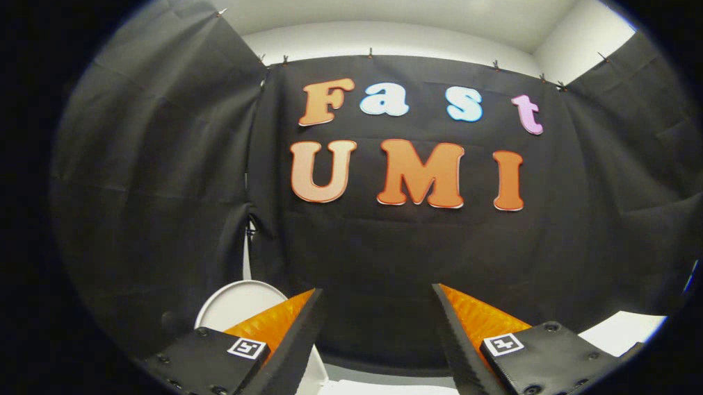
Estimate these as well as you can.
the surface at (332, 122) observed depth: 1.159 m.
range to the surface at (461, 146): 0.961 m.
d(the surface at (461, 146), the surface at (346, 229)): 0.734 m.
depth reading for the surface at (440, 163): 0.978 m.
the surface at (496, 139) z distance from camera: 0.920 m.
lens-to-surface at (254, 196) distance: 1.240 m.
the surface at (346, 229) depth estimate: 1.096 m.
